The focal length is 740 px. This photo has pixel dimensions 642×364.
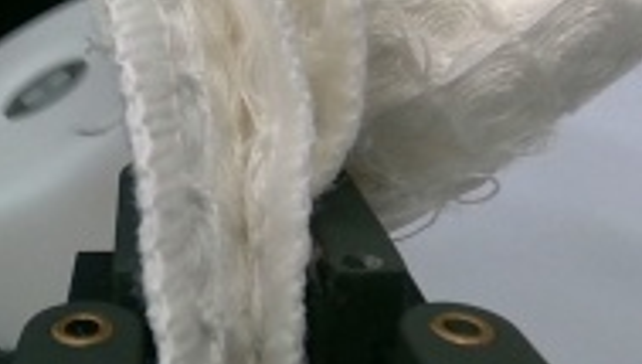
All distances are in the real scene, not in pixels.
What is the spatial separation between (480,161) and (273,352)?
5.3 centimetres

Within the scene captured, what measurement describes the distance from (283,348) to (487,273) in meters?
0.194

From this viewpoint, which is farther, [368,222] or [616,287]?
[616,287]

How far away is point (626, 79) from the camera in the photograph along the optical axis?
30.7cm

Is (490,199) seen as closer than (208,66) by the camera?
No

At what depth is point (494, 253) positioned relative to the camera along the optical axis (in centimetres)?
26.5

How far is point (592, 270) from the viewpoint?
24.9 cm

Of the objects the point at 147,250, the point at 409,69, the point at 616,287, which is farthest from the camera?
the point at 616,287

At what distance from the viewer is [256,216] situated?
78 mm

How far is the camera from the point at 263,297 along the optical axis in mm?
76

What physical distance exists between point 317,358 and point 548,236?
199mm

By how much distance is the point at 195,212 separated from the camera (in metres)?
0.074

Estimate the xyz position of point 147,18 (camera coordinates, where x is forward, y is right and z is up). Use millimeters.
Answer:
(75, -18, 17)

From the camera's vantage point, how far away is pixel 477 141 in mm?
112

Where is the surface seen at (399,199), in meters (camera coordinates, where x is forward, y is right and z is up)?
(0.120, 0.012, -0.003)

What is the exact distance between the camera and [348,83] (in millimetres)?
87

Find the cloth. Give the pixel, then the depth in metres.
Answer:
(249, 103), 0.080 metres

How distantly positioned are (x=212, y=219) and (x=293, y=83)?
0.054 feet
